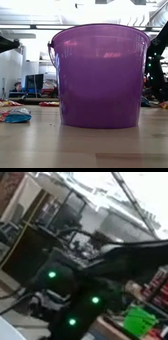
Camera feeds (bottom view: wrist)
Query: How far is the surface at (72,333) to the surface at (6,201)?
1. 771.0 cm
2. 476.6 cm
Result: 2
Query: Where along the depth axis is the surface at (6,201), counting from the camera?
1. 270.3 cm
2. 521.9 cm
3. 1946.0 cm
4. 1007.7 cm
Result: 2
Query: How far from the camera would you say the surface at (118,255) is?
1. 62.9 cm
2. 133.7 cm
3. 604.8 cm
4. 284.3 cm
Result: 1
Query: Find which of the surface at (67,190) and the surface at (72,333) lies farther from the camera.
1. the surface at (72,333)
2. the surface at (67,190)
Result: 2
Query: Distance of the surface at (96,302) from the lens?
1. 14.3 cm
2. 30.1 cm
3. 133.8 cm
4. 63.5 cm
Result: 4
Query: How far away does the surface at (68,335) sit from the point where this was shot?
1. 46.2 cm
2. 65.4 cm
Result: 2
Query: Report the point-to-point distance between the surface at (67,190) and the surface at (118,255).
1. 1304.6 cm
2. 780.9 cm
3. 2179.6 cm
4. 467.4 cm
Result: 4
